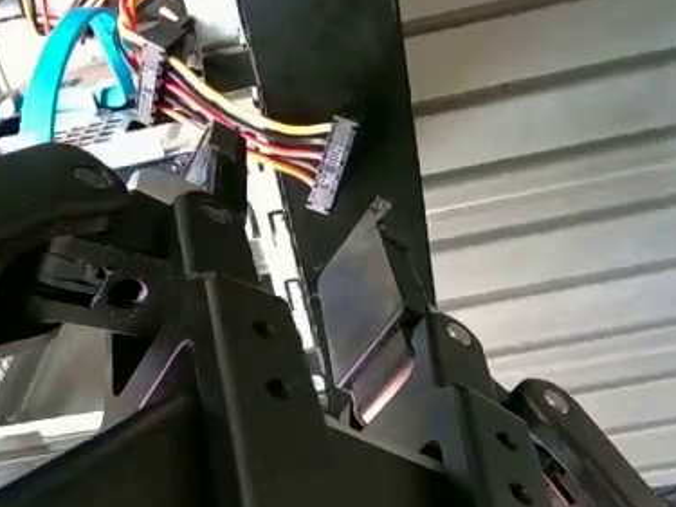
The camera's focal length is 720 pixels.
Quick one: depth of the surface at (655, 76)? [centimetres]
36.5 cm
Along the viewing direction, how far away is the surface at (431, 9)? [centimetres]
33.8 cm
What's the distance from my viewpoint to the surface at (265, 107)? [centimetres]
17.5 cm
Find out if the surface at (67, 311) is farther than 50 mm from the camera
yes
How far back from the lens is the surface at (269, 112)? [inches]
6.9 in
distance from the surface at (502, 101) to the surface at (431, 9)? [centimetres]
5.9 cm
